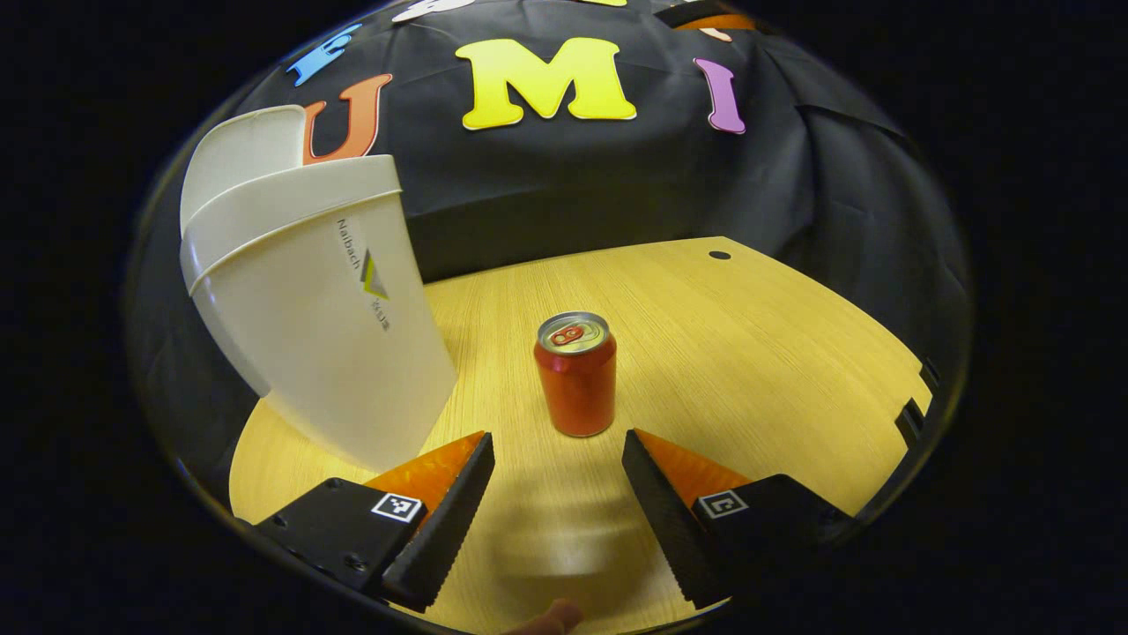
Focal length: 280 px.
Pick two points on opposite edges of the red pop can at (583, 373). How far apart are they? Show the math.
Physical size: about 5.4 cm
Edge pixels: (539, 373), (614, 373)
Apparent size = 614 - 539 = 75 px
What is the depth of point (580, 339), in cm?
19.1
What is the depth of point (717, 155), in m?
0.489
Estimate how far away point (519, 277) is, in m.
0.549
